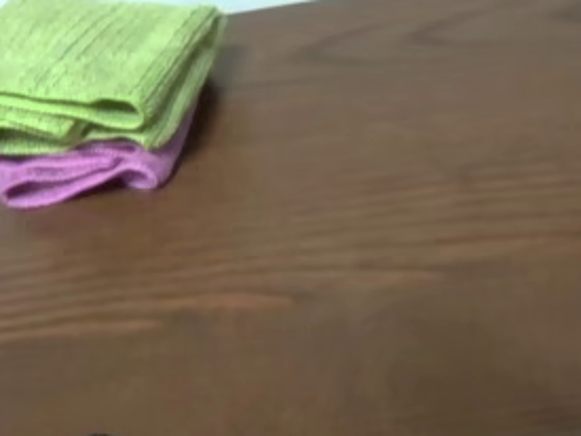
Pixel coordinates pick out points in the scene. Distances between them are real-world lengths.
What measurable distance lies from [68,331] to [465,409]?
0.647 feet

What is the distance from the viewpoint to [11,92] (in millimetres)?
415

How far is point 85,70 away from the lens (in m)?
0.428

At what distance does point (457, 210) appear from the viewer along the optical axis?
353mm

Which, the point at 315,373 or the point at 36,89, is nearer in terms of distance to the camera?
the point at 315,373

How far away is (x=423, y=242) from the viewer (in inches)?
13.44

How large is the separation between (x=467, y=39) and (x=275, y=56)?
0.481ft

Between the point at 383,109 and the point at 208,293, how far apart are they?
175mm

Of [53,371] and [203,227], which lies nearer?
[53,371]

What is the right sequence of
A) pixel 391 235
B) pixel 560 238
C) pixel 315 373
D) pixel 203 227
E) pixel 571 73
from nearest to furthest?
pixel 315 373 < pixel 560 238 < pixel 391 235 < pixel 203 227 < pixel 571 73

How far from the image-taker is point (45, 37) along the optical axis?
0.462 m

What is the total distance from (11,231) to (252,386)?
20.5 centimetres

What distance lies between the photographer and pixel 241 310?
33.8 centimetres

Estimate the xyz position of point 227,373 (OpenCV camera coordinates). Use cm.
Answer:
(-2.6, 6.8, 31.0)

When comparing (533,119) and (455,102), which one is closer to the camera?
(533,119)

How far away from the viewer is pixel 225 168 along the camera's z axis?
1.425 ft

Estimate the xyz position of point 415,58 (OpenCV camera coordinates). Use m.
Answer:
(0.090, -0.115, 0.490)

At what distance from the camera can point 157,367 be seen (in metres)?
0.323

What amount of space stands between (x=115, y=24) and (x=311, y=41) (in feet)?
0.478

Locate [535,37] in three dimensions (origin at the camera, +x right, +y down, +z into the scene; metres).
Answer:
(0.177, -0.132, 0.477)

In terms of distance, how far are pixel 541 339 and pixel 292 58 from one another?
1.057 ft

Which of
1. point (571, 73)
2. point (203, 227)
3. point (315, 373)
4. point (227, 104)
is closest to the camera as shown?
point (315, 373)

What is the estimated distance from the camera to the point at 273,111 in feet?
1.564
